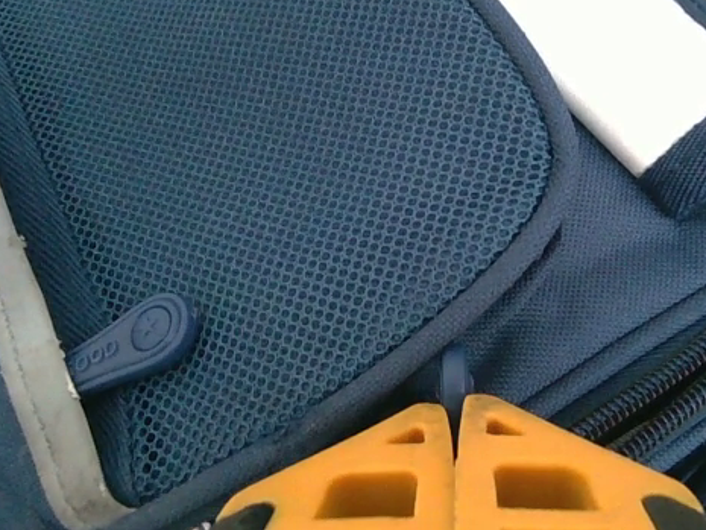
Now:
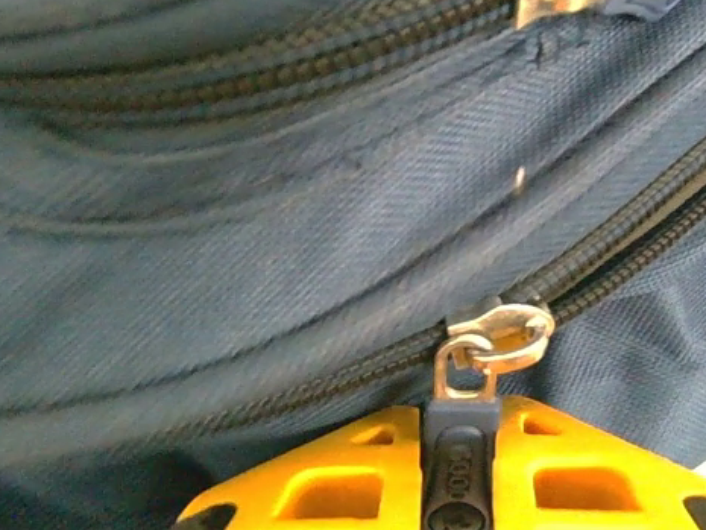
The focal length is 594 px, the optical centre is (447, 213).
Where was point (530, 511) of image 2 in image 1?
on the gripper
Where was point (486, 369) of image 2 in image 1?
moved
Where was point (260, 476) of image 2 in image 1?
on the gripper
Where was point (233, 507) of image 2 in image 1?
on the gripper
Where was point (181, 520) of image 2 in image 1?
on the gripper
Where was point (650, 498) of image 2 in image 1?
on the gripper
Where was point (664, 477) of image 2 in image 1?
on the gripper
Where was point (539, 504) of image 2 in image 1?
on the gripper
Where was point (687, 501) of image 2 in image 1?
on the gripper
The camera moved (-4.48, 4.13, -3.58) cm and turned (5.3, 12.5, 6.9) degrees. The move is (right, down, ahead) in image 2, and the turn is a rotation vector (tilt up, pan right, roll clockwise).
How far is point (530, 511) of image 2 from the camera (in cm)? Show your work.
Same point in image 1: it moves with the camera, so can't triangulate
Depth by eye ≈ 6.1 cm
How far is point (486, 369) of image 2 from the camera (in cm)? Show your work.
Same point in image 1: it moved, so can't triangulate
Depth by eye ≈ 8.2 cm
